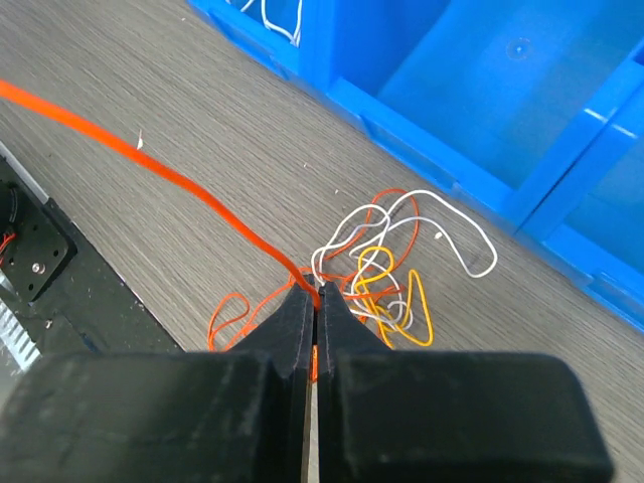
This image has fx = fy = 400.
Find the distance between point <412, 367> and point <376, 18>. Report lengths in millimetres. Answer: I get 247 mm.
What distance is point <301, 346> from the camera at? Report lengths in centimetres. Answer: Maybe 8.4 cm.
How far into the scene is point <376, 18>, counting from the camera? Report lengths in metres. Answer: Close to 0.233 m.
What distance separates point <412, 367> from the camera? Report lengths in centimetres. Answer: The depth is 3.4 cm.
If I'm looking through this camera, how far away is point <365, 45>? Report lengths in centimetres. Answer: 24.3 cm.
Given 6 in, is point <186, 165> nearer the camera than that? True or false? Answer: false
